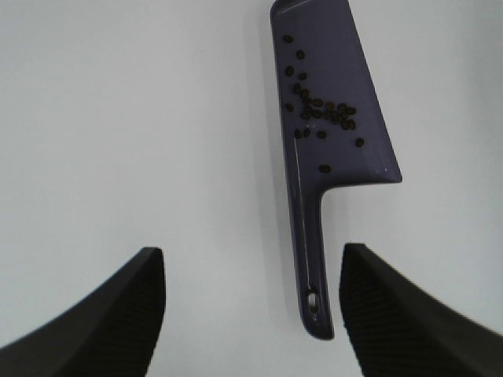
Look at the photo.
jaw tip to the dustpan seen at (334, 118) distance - 28.7 centimeters.
